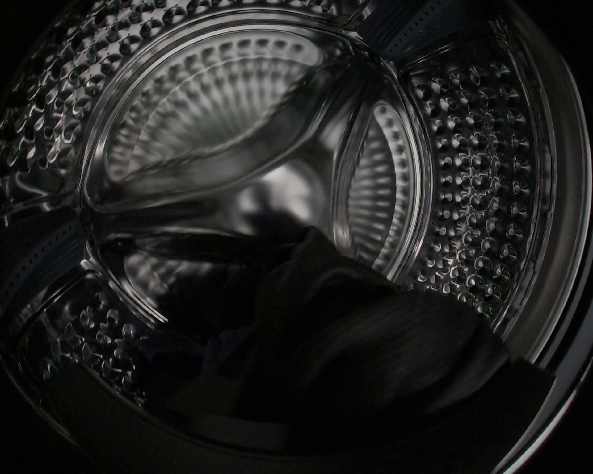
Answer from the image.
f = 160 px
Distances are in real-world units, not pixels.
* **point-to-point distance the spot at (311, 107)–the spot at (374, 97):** 101 mm
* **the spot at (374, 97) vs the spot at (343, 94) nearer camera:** The spot at (343, 94)
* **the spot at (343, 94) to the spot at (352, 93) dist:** 14 mm
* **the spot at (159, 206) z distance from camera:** 119 mm
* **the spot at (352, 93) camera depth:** 130 mm
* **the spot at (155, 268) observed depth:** 150 mm
